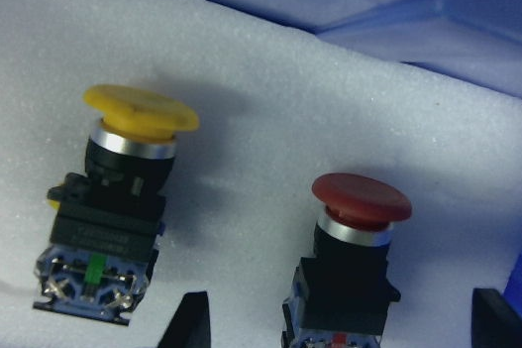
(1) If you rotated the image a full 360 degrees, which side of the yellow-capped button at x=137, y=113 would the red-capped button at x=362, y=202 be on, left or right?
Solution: right
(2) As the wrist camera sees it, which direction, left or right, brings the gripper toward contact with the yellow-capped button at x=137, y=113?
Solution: left
